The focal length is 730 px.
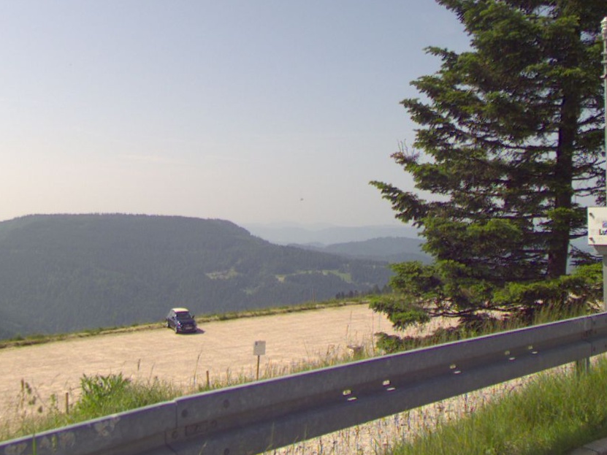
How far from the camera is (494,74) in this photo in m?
15.5

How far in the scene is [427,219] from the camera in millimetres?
15170

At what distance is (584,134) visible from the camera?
15482 mm

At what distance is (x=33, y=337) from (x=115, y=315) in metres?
6.96

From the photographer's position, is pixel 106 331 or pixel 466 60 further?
pixel 106 331

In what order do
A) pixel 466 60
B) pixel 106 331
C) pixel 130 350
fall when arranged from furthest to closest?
pixel 106 331 → pixel 130 350 → pixel 466 60

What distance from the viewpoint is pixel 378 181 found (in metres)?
17.1

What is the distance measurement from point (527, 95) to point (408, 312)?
5.13 m

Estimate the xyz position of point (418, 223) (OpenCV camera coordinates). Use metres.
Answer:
(2.63, -0.09, 17.46)

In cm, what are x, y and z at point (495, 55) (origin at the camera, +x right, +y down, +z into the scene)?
(379, -330, 1502)

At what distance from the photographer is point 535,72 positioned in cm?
1495

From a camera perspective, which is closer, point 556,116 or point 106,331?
point 556,116

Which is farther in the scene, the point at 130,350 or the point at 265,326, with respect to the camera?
the point at 265,326

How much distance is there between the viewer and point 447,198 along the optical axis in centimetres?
1702

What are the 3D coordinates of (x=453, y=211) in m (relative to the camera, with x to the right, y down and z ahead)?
(3.19, -0.34, 16.30)

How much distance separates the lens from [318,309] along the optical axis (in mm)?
63974

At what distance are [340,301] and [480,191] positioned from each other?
168ft

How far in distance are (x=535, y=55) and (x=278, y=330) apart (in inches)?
1628

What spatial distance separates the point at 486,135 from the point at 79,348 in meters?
37.0

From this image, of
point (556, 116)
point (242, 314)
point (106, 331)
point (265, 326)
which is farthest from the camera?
point (242, 314)

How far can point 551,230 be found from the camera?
620 inches

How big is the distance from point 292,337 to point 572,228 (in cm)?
3681

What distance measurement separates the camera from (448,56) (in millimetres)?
17045
